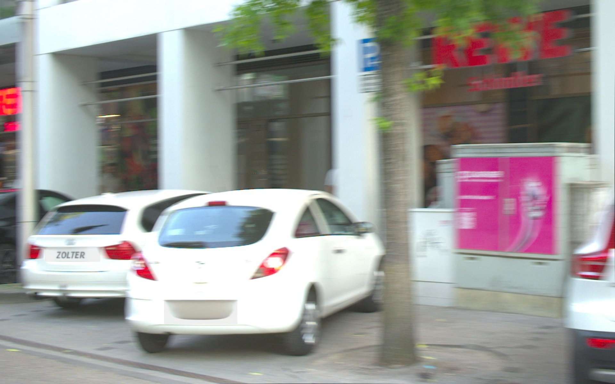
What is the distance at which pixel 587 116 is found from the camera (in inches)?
632

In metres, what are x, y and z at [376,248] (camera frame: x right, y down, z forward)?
(0.76, 0.65, 11.89)

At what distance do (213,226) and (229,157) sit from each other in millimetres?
7596

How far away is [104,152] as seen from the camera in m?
20.8

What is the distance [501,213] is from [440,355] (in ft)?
7.88

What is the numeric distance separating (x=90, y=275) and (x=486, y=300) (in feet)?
14.6

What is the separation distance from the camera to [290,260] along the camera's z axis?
31.4 ft

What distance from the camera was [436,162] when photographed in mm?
18290

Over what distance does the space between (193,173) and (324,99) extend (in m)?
7.80

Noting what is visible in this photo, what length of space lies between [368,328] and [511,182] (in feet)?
7.17

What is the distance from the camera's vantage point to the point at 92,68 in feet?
67.6

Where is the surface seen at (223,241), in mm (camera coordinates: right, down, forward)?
(-730, 475, 9805)

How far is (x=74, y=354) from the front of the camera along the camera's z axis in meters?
10.5

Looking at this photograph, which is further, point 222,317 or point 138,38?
point 138,38

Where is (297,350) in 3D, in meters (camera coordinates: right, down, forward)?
(-0.08, 1.46, 9.93)

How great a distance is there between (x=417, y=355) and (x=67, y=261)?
203 inches

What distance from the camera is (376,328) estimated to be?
37.1 feet

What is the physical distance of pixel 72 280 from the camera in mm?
12585

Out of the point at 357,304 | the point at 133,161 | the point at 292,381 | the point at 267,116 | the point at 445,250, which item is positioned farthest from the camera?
the point at 133,161

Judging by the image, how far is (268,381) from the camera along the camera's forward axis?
8.93 meters

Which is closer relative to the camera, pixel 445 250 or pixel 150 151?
pixel 445 250

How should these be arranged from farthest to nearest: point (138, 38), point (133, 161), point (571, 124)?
point (133, 161)
point (138, 38)
point (571, 124)

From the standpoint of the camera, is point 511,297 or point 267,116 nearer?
point 511,297
